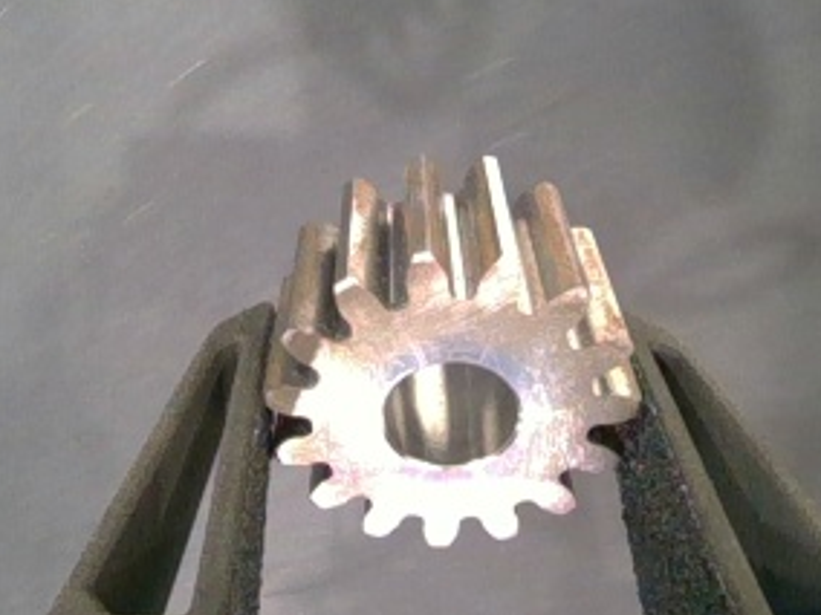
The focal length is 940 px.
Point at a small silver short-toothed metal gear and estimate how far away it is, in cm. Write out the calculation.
Location: (452, 373)
Opposite edges: (267, 368), (626, 332)
Span in the image = sqrt((626 - 267)^2 + (368 - 332)^2) = 361 px
True span ≈ 3.9 cm
Distance from the camera = focal length * true span / span in the image = 940 * 3.9 / 361 = 10.2 cm
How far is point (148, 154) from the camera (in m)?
0.197
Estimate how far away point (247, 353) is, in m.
0.109
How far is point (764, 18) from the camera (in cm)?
18.8
